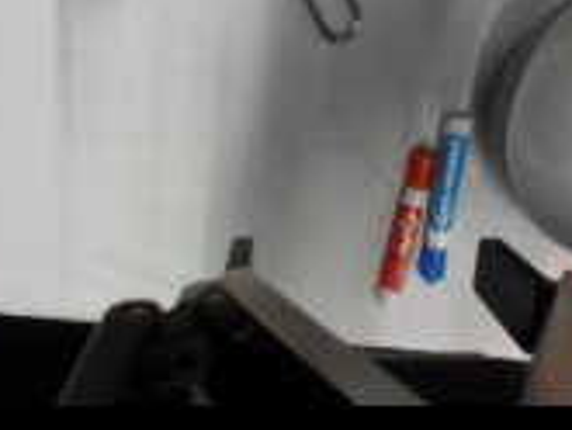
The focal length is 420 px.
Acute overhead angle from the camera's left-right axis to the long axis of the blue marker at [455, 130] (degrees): 85°
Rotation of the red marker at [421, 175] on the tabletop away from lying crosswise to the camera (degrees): 80°
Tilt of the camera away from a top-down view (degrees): 19°
